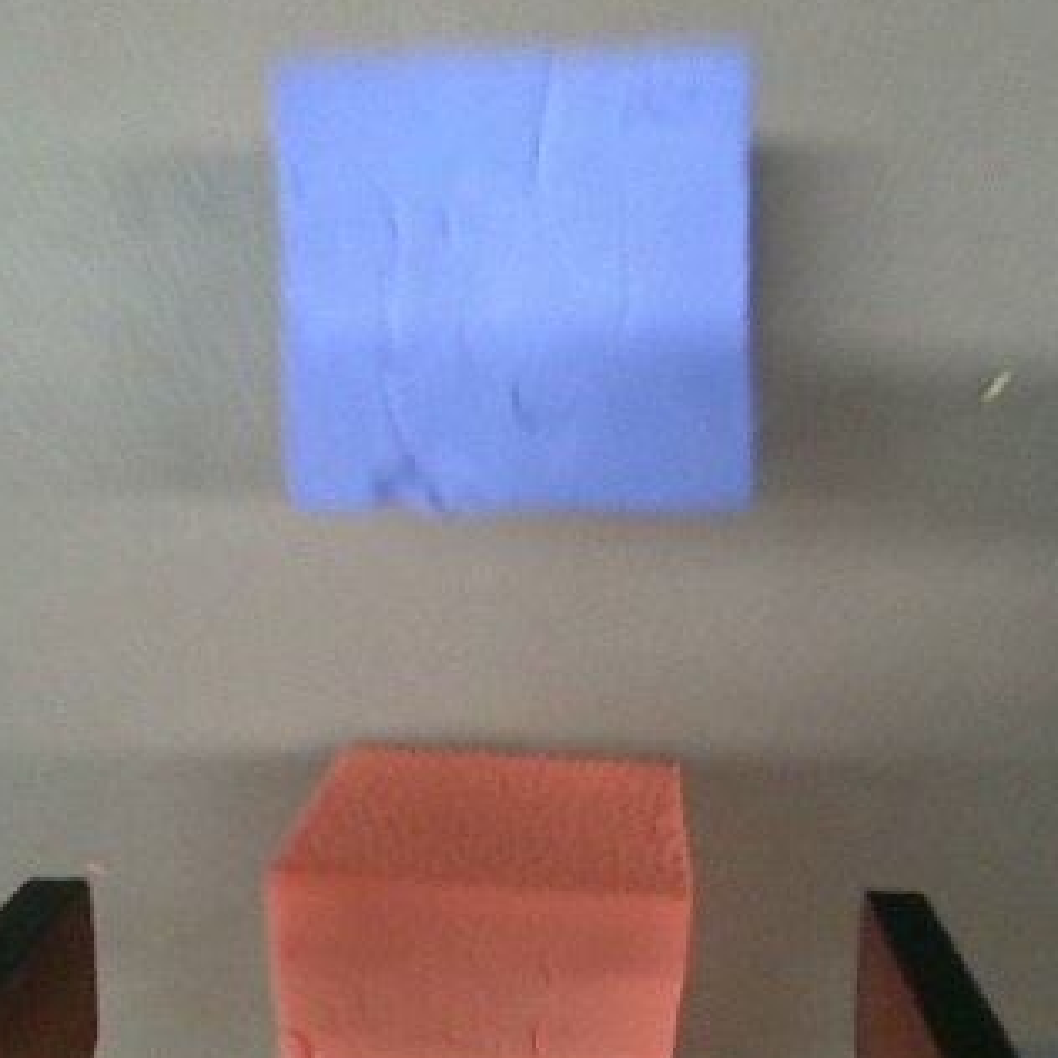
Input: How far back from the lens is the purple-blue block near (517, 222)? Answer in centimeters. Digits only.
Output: 16.6
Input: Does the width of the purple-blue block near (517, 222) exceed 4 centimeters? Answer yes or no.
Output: Yes
